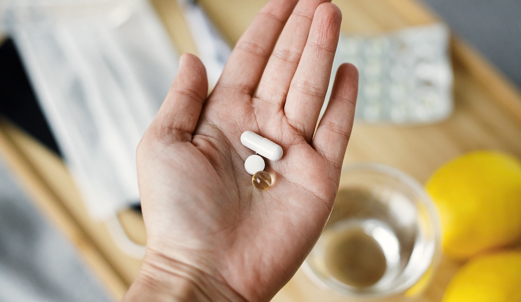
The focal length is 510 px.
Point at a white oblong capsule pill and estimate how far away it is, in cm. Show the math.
Pixel: (261, 145)
Edge pixels: (240, 135), (282, 156)
Span in the image = sqrt((282 - 240)^2 + (156 - 135)^2) = 47 px
Real span ≈ 2.1 cm
Depth = focal length * real span / span in the image = 510 * 2.1 / 47 = 22.8 cm
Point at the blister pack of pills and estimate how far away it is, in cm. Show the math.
Pixel: (401, 75)
Edge pixels: (333, 62), (452, 83)
Span in the image = sqrt((452 - 333)^2 + (83 - 62)^2) = 121 px
Real span ≈ 7.5 cm
Depth = focal length * real span / span in the image = 510 * 7.5 / 121 = 31.6 cm
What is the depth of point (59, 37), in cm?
34.1
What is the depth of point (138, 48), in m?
0.34
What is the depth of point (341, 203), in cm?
25.7
